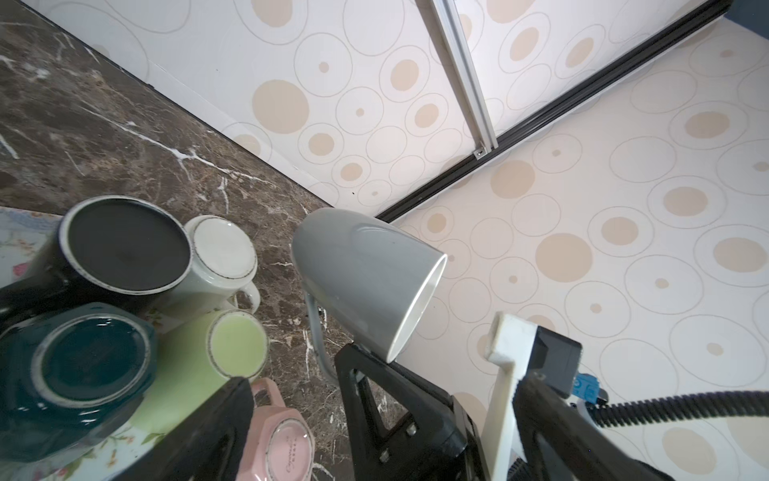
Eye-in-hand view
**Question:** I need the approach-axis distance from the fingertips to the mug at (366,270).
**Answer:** approximately 3.2 inches

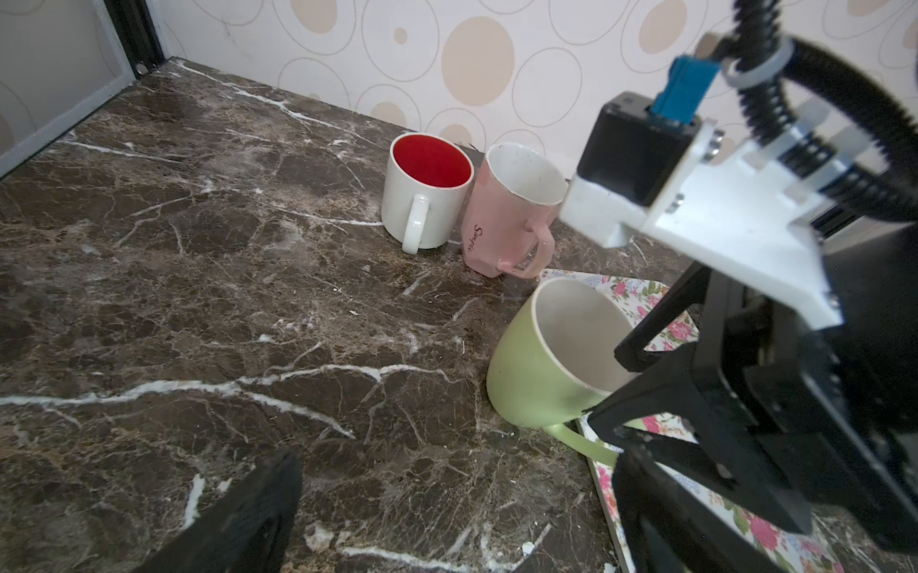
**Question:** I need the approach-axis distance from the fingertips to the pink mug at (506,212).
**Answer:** approximately 8.2 inches

